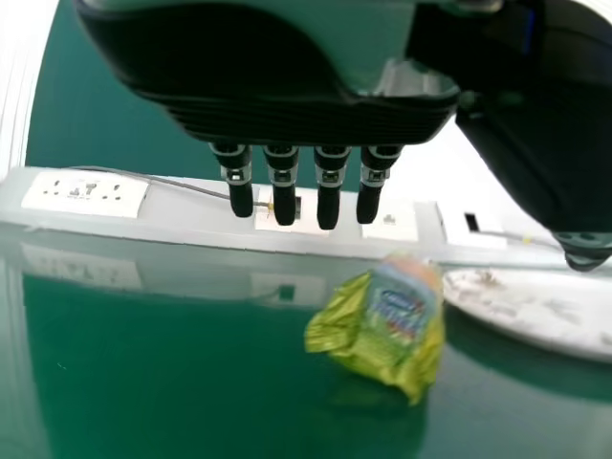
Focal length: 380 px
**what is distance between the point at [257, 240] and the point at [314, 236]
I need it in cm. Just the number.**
7.4

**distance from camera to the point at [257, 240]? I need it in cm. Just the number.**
48.7

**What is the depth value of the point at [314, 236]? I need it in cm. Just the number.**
48.8

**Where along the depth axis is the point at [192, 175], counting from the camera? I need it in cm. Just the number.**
55.6

